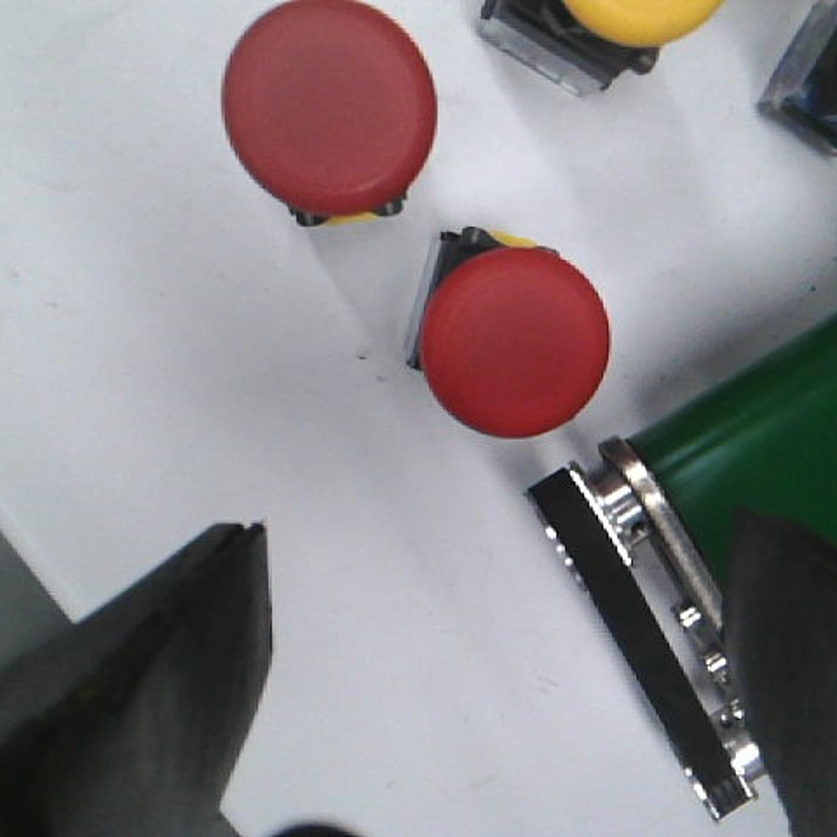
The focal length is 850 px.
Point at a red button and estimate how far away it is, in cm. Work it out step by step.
Position in the image: (330, 100)
Opposite edges: (224, 108), (435, 108)
Size in the image = 435 - 224 = 211 px
Real size: about 3.7 cm
Depth = focal length * real size / size in the image = 850 * 3.7 / 211 = 14.9 cm
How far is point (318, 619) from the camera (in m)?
0.250
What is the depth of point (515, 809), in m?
0.273
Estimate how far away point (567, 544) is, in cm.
18.1
